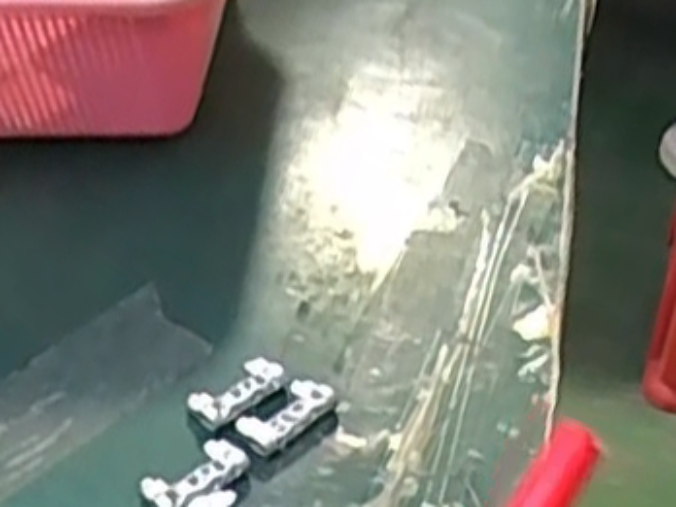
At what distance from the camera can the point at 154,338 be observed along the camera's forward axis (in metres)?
0.42

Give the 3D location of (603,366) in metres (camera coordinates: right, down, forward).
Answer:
(0.312, 0.133, 1.451)

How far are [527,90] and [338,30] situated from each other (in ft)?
0.32

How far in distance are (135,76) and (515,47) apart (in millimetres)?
183

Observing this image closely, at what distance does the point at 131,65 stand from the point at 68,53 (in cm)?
2.3

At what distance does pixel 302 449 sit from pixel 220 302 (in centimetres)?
7.6

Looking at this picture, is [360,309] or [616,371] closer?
[360,309]

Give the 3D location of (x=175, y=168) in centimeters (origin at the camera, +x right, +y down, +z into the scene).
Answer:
(-6.4, -3.4, 49.2)

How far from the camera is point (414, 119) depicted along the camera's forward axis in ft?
1.66

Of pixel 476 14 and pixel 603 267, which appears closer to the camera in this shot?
pixel 476 14

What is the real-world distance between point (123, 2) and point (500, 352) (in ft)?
0.59

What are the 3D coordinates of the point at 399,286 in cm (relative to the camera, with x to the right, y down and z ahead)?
(2.1, 1.1, 43.0)

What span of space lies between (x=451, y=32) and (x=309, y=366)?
22.9 centimetres

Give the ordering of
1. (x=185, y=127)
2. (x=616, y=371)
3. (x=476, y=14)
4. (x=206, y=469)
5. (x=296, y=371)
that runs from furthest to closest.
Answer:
(x=616, y=371), (x=476, y=14), (x=185, y=127), (x=296, y=371), (x=206, y=469)

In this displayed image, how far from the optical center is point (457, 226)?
45.9 cm

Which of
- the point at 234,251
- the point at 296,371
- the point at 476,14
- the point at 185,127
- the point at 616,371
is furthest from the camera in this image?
the point at 616,371

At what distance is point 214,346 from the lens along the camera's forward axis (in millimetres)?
412

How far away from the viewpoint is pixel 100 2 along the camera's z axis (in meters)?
0.44

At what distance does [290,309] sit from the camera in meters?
0.42

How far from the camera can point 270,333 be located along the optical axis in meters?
0.42

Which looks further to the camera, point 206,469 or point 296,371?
point 296,371

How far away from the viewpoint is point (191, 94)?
49.8 centimetres

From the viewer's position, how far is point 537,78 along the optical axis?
53.8cm
